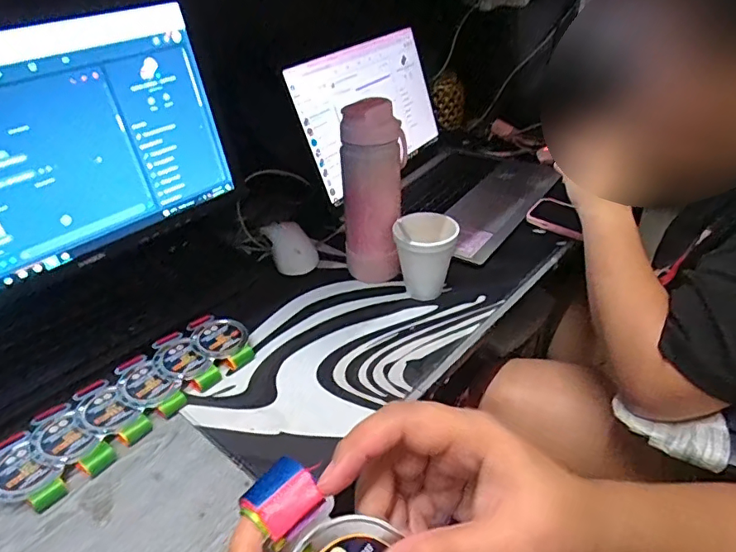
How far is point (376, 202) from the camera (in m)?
0.612
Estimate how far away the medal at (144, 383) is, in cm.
52.9
